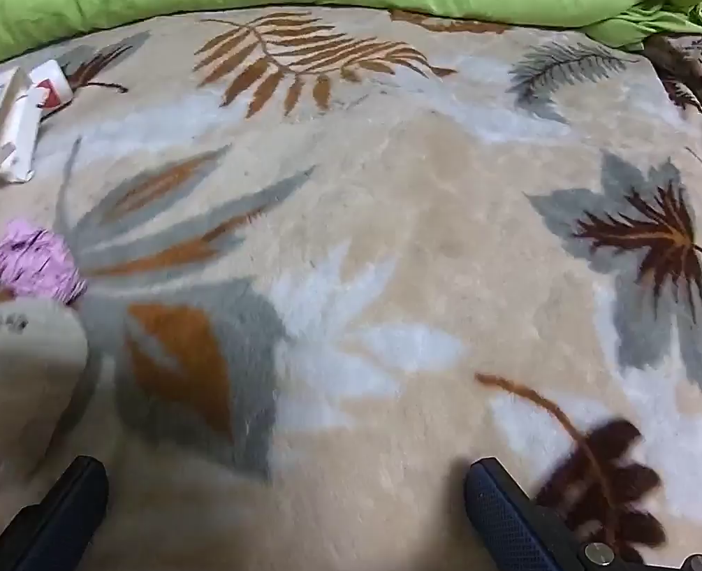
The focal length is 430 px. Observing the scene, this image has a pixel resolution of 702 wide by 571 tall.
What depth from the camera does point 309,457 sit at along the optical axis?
0.390 ft

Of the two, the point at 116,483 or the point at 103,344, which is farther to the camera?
the point at 103,344

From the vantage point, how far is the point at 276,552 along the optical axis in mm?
99

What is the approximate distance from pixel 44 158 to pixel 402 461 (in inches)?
9.37

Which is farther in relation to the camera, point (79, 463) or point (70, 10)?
point (70, 10)

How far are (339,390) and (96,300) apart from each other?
3.64 inches

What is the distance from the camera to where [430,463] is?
0.123 metres

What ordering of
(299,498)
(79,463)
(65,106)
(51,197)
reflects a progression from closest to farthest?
(79,463) → (299,498) → (51,197) → (65,106)

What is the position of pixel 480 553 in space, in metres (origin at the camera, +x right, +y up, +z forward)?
(0.042, -0.078, 0.106)

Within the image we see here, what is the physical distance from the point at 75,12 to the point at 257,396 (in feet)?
1.197

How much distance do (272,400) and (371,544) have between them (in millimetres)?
54

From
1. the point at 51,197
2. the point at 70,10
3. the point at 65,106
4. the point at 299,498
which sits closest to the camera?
the point at 299,498

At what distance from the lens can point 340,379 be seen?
136mm

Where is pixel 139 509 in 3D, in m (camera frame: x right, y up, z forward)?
(-0.058, -0.062, 0.098)

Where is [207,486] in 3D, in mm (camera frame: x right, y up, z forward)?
(-40, -57, 107)

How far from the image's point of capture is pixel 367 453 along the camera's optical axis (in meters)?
0.123

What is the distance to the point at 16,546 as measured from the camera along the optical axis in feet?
0.172

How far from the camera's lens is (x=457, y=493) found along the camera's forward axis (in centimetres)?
11.8

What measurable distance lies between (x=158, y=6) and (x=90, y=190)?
205mm

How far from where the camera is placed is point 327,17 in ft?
0.962

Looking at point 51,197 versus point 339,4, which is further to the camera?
point 339,4

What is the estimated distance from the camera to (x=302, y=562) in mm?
98

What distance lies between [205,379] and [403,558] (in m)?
0.083
